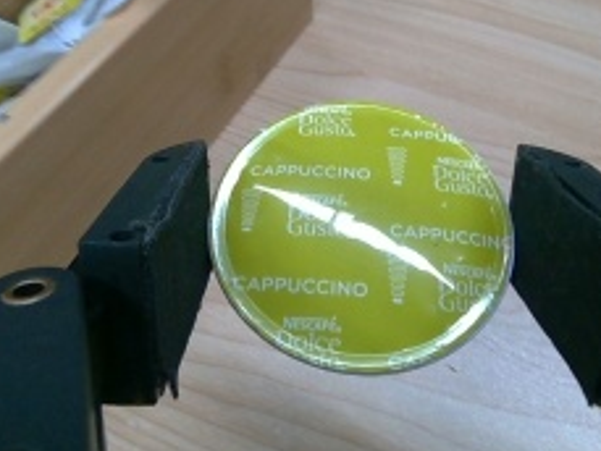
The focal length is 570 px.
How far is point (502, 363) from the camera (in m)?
0.18
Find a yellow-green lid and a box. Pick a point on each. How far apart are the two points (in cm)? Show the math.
Yellow-green lid: pixel (363, 226), depth ~ 8.7 cm
Box: pixel (143, 93), depth ~ 18.5 cm
Offset in the image plane ~ 7.1 cm
Depth offset = 18.5 - 8.7 = 9.8 cm
Distance = sqrt(offset in the image plane**2 + depth offset**2) = sqrt(7.1**2 + 9.8**2) = 12.1 cm
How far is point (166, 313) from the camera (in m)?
0.07
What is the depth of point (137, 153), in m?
0.19
